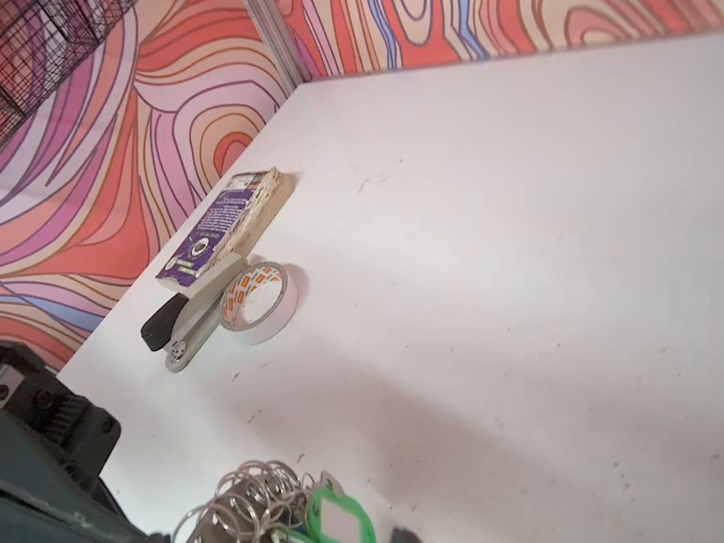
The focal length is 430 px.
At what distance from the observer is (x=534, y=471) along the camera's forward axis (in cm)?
28.5

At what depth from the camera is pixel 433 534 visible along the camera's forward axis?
0.278 meters

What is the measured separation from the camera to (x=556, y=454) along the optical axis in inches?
11.30

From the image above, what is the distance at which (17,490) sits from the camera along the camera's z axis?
0.385 ft

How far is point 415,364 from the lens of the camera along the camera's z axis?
0.361 metres

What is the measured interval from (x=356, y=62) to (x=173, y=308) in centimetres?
51.3

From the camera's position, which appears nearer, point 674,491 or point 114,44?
point 674,491

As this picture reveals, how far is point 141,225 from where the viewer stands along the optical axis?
673mm

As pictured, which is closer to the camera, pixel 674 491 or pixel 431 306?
pixel 674 491

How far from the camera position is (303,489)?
0.164 metres

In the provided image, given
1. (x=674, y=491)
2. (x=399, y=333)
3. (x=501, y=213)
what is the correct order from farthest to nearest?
(x=501, y=213) > (x=399, y=333) > (x=674, y=491)

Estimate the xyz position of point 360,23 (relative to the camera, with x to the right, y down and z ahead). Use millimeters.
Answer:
(-12, -353, 707)

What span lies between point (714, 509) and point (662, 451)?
1.22 inches

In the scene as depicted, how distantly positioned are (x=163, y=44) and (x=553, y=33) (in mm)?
535

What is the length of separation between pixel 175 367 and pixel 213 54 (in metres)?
0.521

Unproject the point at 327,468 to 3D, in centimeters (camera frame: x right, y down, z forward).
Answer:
(-2.8, 14.5, 32.8)

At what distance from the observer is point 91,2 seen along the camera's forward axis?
53.6 centimetres

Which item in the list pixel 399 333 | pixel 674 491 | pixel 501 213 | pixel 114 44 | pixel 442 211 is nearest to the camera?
pixel 674 491

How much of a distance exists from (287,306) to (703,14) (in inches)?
18.37

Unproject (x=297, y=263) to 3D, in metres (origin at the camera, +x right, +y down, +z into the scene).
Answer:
(-0.079, -0.008, 0.500)

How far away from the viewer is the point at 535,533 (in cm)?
26.4

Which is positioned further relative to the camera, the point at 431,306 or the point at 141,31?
the point at 141,31

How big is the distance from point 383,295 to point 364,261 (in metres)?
0.053
